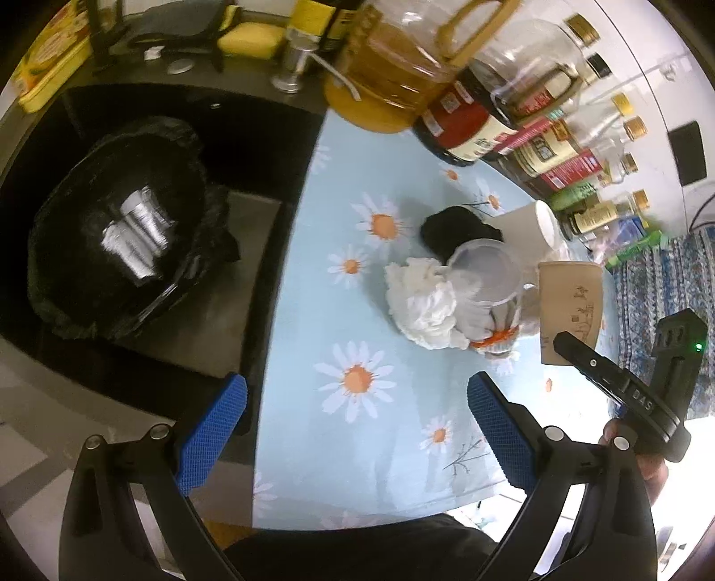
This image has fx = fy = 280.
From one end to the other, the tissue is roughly 8 cm.
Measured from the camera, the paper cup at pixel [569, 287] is 18 cm away.
